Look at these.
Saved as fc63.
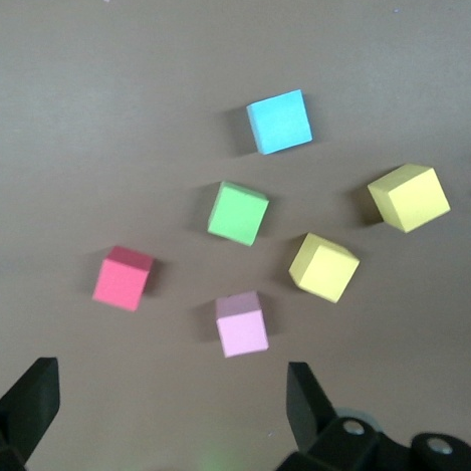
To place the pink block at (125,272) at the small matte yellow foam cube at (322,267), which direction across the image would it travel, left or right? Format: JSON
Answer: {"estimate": "right"}
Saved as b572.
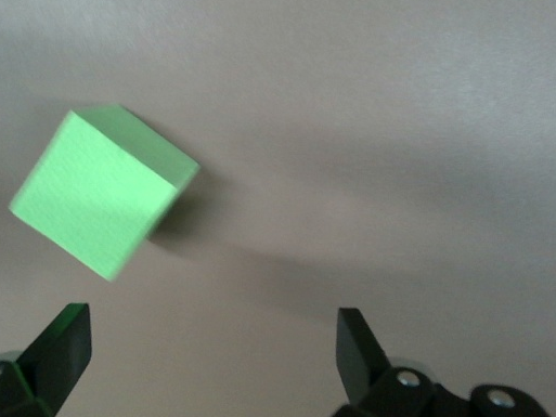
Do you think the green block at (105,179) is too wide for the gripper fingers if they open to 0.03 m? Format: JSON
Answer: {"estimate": true}
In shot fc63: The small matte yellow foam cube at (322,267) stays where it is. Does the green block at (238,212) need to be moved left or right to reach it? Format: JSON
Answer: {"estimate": "right"}
